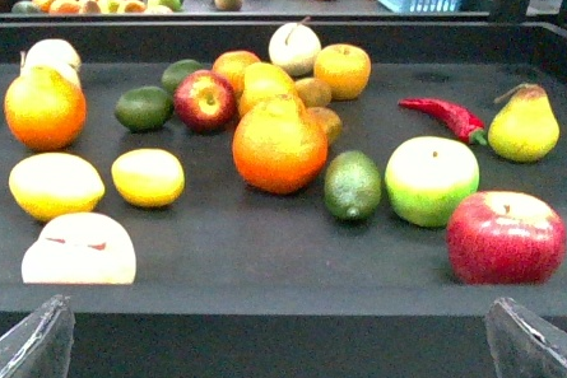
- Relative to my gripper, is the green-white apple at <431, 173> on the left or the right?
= right
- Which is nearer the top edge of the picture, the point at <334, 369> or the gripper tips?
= the gripper tips
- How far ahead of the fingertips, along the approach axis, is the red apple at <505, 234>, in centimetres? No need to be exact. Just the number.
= 24
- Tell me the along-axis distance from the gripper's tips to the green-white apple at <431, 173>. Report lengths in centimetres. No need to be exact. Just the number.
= 36
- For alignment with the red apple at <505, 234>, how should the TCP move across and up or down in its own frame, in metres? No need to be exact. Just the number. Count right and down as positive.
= [0.19, 0.14]
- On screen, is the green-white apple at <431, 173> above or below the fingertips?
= above
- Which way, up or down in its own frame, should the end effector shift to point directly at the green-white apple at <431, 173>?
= down
